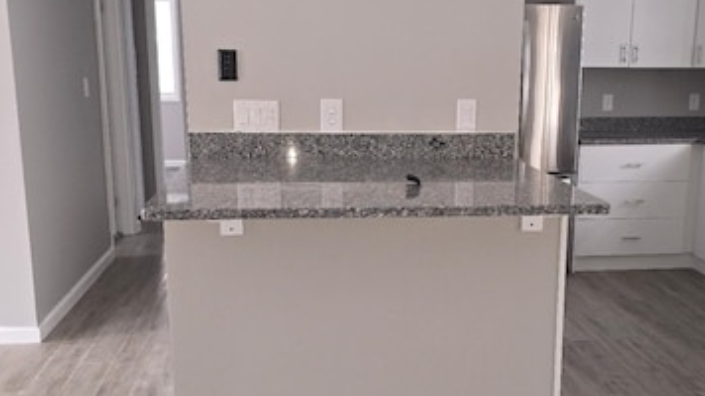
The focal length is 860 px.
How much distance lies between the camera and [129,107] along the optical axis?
6.95 m

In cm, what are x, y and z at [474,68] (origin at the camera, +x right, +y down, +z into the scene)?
(41, -44, 288)

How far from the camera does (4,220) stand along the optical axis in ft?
14.0

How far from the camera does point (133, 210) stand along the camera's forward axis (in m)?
7.00

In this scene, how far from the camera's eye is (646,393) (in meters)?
3.60

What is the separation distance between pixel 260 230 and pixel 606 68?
3975 mm

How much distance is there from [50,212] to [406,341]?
2665mm

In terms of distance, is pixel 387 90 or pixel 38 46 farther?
pixel 38 46

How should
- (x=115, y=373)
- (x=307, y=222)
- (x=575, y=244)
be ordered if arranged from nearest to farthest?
(x=307, y=222) < (x=115, y=373) < (x=575, y=244)

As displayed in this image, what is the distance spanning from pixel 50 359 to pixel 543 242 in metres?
2.57

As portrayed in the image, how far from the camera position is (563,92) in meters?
5.31

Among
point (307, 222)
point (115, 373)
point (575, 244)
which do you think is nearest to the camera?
point (307, 222)

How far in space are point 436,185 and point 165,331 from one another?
2.48 metres

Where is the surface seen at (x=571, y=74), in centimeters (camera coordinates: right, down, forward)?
(137, -77, 530)

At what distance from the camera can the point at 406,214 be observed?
2163 millimetres

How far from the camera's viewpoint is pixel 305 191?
93.9 inches

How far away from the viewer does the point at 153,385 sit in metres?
3.78

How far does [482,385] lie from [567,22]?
317 cm

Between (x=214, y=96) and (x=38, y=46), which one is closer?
(x=214, y=96)

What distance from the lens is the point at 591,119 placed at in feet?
19.8

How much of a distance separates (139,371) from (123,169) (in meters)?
3.06

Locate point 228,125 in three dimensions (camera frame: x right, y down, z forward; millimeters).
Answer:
(-399, -233, 2843)

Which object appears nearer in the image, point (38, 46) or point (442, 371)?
point (442, 371)
